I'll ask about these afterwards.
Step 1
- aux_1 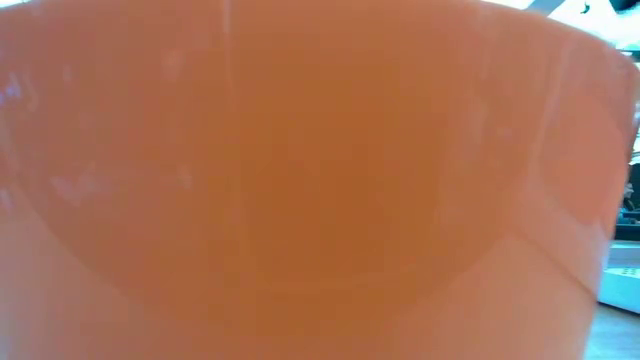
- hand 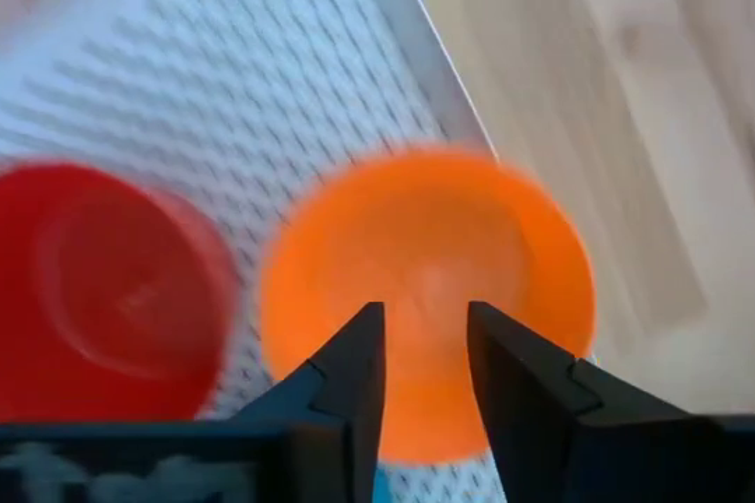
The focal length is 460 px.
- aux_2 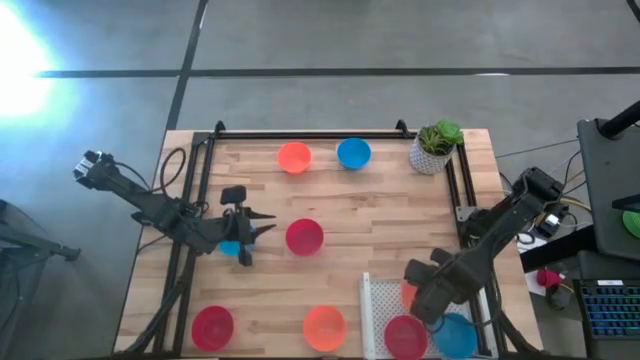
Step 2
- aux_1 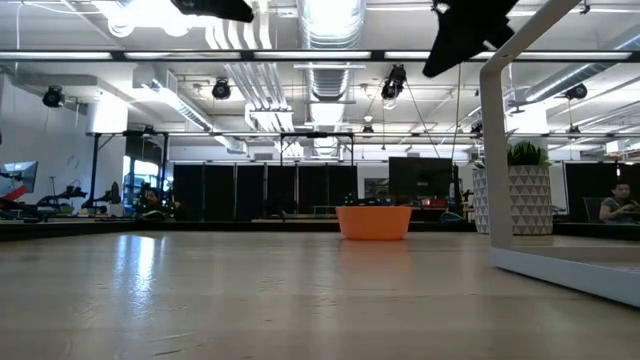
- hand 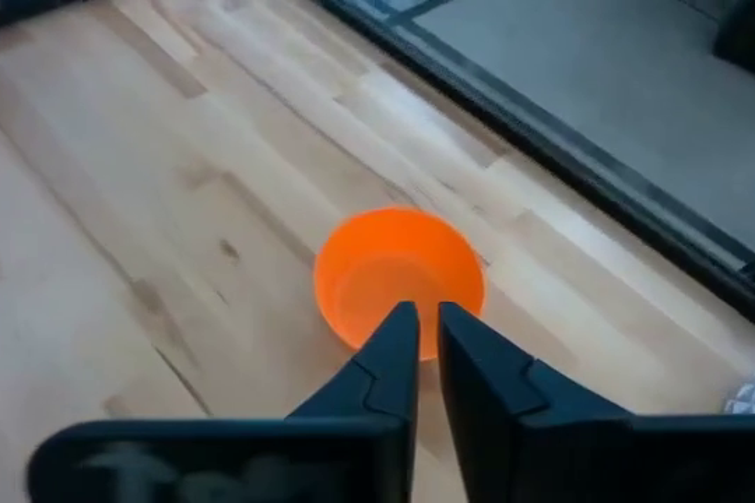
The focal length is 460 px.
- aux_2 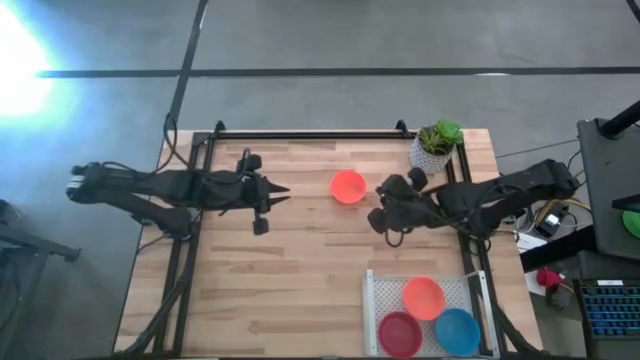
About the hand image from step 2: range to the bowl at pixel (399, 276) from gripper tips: 255 millimeters
